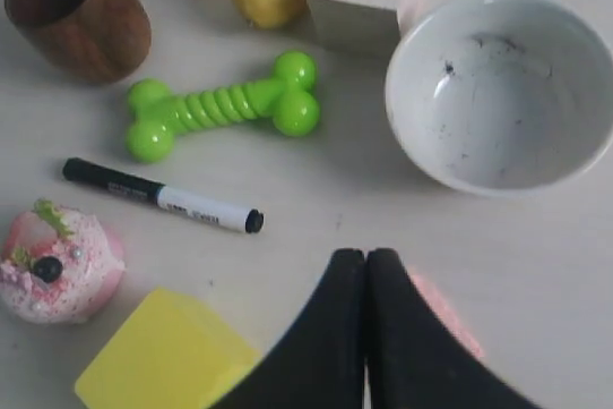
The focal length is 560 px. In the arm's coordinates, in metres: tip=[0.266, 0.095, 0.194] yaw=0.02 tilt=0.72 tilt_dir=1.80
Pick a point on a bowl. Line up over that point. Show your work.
Bowl: at (503, 92)
Spot straight below the gripper: (422, 321)
Error right in the picture: about 0.056 m
Error up in the picture: about 0.140 m
Picture right, in the arm's axes = (cos(yaw), sin(yaw)) = (cos(0.02), sin(0.02)) = (1.000, 0.020)
Picture up, in the arm's axes = (-sin(yaw), cos(yaw)) = (-0.020, 1.000)
Move = error right * picture right + error up * picture up = 0.056 * (1.000, 0.020) + 0.140 * (-0.020, 1.000) = (0.053, 0.141) m
Target = tip + move = (0.266, 0.095) + (0.053, 0.141) = (0.319, 0.236) m
Length of the move = sqrt(0.053^2 + 0.141^2) = 0.151 m
Lined up to begin with (within 0.02 m)? 0.151 >= 0.02, so no
